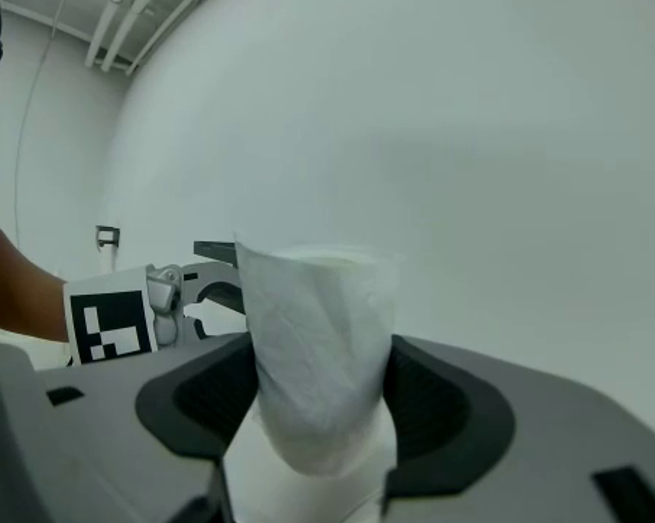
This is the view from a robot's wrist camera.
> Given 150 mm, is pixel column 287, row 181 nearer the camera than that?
no
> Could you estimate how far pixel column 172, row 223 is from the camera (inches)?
20.8 in or so.
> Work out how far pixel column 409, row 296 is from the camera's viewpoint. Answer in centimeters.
The camera is 27.3 cm from pixel column 409, row 296.
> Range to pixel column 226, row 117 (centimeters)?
42.3 cm.
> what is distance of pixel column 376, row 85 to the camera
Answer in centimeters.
It's roughly 26.8 cm from the lens.
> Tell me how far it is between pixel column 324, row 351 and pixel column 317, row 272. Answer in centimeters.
That's roughly 3.4 cm.
